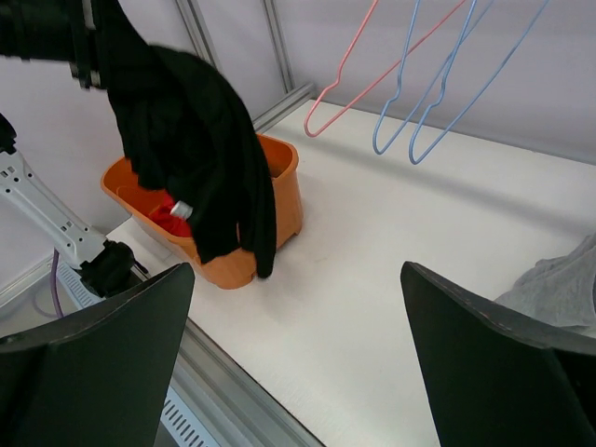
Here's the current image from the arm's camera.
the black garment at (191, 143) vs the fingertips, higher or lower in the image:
higher
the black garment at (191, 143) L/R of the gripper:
left
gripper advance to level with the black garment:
0.22 meters
